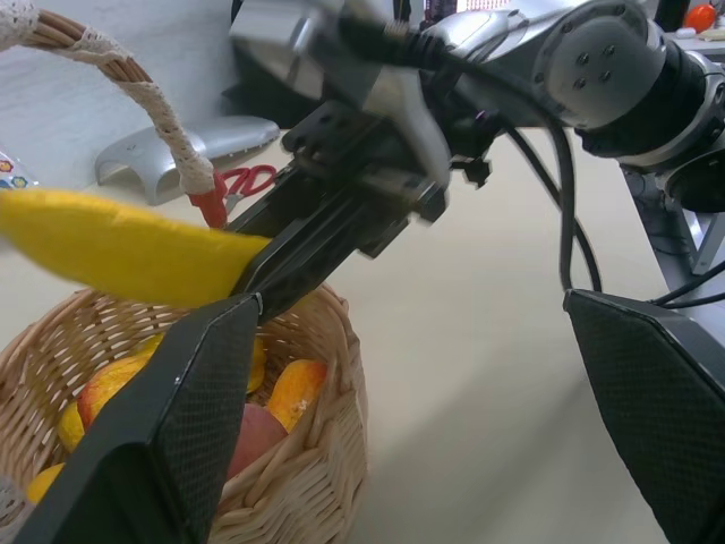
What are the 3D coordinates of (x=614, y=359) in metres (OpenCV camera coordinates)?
(0.047, 0.016, 0.083)

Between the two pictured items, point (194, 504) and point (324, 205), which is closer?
point (194, 504)

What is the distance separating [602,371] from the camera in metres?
0.088

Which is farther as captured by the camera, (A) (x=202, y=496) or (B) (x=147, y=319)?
(B) (x=147, y=319)

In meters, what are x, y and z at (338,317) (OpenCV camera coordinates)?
(-0.012, 0.020, 0.204)

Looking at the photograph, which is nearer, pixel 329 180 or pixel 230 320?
pixel 230 320

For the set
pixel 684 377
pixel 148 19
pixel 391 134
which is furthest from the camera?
pixel 148 19

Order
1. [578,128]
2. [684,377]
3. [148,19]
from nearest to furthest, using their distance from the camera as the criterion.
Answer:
[684,377], [578,128], [148,19]

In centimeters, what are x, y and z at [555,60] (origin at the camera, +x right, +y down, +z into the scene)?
(9.3, -10.3, 21.4)

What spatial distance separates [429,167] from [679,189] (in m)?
0.190

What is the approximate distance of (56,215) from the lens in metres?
0.128

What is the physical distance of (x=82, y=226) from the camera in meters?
0.130

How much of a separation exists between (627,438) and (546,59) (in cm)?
19.4

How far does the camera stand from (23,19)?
0.502 ft

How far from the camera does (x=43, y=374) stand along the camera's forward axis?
27.0 cm

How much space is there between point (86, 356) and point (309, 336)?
0.506ft

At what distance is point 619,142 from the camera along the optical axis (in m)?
0.252

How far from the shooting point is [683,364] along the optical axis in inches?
2.55

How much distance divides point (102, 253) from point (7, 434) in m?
0.169

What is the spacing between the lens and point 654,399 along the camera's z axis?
7.1 centimetres

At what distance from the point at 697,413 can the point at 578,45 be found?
0.203 m

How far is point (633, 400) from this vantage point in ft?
0.252

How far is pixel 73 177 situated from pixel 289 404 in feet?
2.274
